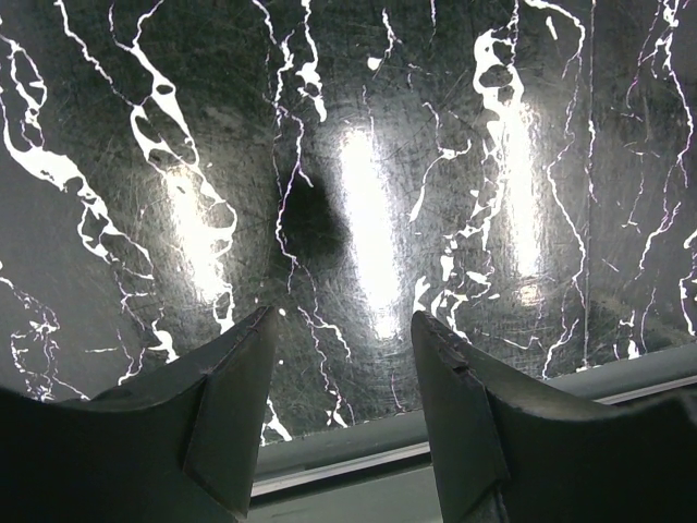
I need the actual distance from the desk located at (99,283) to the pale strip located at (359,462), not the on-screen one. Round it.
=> 0.19 m.
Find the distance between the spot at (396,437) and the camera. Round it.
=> 0.27 m.
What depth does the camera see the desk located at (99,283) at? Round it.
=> 0.21 m.
